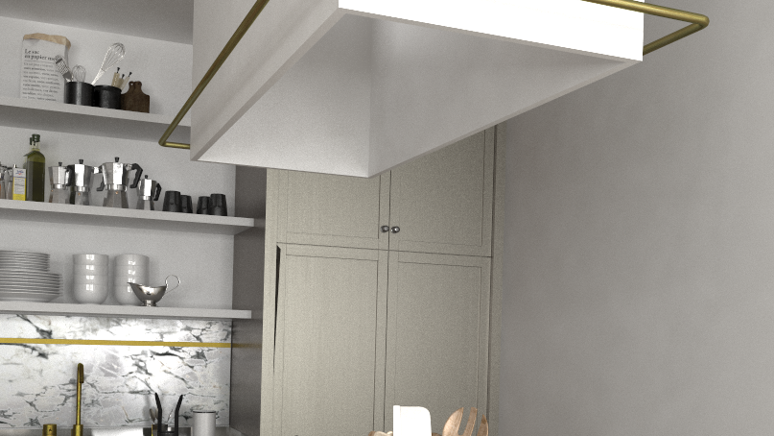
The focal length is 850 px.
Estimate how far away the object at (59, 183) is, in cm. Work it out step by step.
Endpoints: (60, 162), (61, 203)
True size ~ 15.4 cm
Size in the image = sqrt((61 - 60)**2 + (203 - 162)**2) = 41 px
Distance = focal length * true size / size in the image = 850 * 15.4 / 41 = 319.3 cm
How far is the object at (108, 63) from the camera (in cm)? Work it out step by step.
Endpoints: (124, 45), (91, 83)
True size ~ 19.5 cm
Size in the image = sqrt((124 - 91)**2 + (83 - 45)**2) = 50 px
Distance = focal length * true size / size in the image = 850 * 19.5 / 50 = 331.5 cm
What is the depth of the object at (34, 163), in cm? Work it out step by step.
Endpoints: (34, 133), (34, 201)
True size ~ 26.0 cm
Size in the image = 201 - 133 = 68 px
Distance = focal length * true size / size in the image = 850 * 26.0 / 68 = 325.0 cm
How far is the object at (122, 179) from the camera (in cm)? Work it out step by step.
Endpoints: (117, 157), (117, 207)
True size ~ 19.5 cm
Size in the image = 207 - 157 = 50 px
Distance = focal length * true size / size in the image = 850 * 19.5 / 50 = 331.5 cm
